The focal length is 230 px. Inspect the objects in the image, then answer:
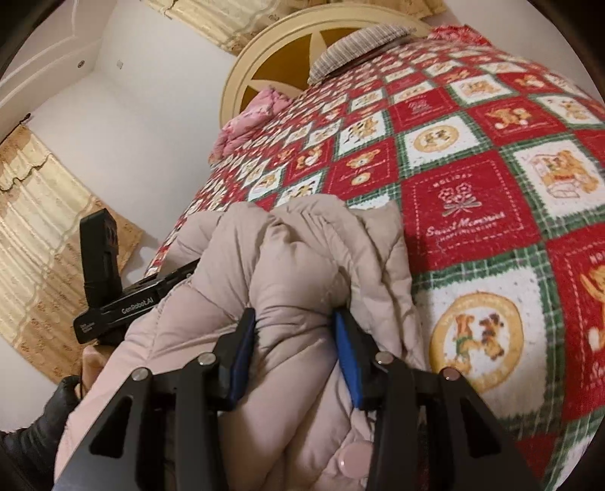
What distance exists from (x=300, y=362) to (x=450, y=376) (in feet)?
0.197

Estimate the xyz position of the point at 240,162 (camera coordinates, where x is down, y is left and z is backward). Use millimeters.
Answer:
(-356, 216, -806)

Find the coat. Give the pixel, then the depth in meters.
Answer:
[286,264], 0.107 meters

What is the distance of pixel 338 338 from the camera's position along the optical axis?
0.097 m

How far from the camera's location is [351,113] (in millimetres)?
394

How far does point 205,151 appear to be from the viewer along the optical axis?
1894mm

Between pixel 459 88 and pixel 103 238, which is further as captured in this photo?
pixel 459 88

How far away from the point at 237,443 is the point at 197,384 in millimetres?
28

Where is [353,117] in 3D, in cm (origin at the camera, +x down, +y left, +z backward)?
(-26.1, -10.4, -36.9)

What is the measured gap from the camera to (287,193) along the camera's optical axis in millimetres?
336

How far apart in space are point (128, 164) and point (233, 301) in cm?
211.6

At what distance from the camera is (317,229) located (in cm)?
12.7

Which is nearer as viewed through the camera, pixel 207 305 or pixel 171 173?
pixel 207 305

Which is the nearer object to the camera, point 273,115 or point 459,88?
point 459,88

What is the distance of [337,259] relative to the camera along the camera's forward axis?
115 millimetres

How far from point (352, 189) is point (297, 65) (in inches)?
57.62

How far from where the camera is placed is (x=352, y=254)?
11.1 centimetres

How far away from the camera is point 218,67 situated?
1200 millimetres
